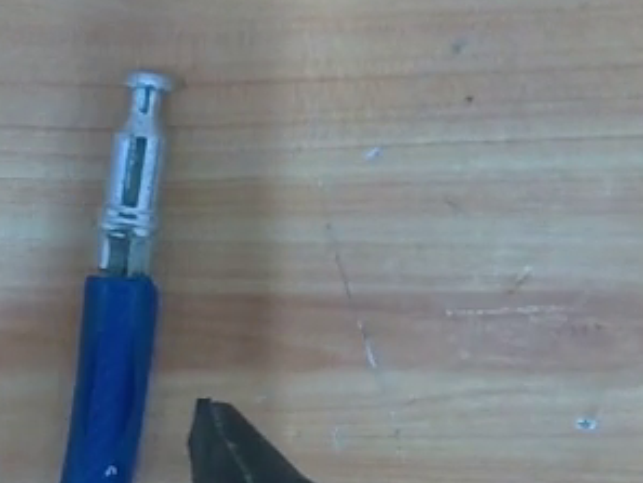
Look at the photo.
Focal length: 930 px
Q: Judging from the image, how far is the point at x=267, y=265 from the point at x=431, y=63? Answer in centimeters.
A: ~4.0 cm
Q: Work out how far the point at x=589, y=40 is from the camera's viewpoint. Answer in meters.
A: ~0.155 m
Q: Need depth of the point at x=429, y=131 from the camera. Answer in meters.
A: ~0.156 m
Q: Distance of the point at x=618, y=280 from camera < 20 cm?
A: yes
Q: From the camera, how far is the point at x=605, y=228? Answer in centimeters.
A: ~16.0 cm
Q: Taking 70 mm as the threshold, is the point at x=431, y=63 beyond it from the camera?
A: yes
